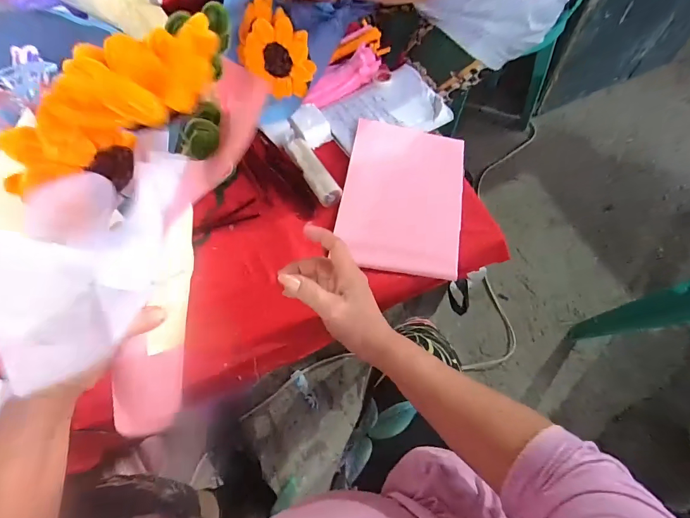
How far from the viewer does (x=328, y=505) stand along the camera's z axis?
376 millimetres

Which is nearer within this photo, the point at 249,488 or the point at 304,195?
the point at 304,195

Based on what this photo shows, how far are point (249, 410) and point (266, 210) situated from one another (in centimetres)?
57.6

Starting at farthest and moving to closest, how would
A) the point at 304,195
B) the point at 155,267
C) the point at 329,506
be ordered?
the point at 304,195 > the point at 329,506 > the point at 155,267

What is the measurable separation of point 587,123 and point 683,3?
360 mm

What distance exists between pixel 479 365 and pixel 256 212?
2.348 ft

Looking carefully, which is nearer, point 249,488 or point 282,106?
point 282,106

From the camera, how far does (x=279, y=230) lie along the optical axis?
1.790 ft

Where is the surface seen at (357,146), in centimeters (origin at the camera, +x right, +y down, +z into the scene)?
(2.0, -18.0, 58.6)

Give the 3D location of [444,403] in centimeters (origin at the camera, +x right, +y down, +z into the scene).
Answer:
(8.6, 12.5, 31.9)

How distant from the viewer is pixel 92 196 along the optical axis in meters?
0.246

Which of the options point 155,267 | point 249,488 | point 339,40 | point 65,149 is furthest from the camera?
point 249,488

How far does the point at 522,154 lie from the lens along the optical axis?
139.8 centimetres

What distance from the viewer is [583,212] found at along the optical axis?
1199 millimetres

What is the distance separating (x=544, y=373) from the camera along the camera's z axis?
90.6cm

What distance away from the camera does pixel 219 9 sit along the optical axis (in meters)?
0.280

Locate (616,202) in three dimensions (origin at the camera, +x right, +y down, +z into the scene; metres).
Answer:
(0.805, -0.168, 1.086)

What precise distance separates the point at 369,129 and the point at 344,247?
0.314 meters

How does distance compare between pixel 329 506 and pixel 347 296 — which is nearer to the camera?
pixel 347 296

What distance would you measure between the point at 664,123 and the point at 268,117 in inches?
48.45

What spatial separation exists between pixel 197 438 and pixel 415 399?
29.43 inches

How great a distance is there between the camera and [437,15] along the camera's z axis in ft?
2.427

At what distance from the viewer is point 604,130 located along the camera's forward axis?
1.203 meters
